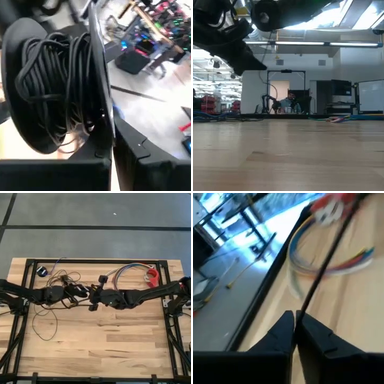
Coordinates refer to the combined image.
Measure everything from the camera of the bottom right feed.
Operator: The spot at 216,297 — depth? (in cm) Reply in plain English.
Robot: From the viewpoint of this photo, the spot at 216,297 is 272.7 centimetres away.
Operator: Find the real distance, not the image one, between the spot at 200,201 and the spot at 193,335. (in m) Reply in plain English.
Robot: The straight-line distance between the spot at 200,201 and the spot at 193,335 is 3.010 metres.
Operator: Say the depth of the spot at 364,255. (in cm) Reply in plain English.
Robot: The camera is separated from the spot at 364,255 by 32.2 centimetres.
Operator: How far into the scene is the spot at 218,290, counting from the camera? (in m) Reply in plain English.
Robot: Measured from the camera, the spot at 218,290 is 2.877 metres away.
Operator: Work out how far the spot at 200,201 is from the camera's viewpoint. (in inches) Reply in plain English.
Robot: Seen from the camera, the spot at 200,201 lies at a depth of 144.8 inches.
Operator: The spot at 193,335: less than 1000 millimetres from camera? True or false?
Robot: false
